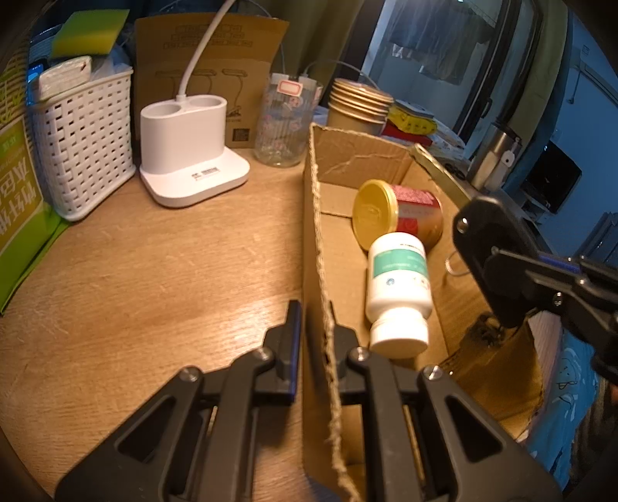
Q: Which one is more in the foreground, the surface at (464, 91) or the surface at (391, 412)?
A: The surface at (391, 412)
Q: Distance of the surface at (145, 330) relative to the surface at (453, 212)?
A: 9.3in
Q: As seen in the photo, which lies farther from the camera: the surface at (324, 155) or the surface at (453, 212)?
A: The surface at (324, 155)
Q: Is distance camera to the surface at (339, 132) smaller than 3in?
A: No
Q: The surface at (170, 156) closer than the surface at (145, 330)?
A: No
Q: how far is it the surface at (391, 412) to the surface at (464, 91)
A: 82.2in
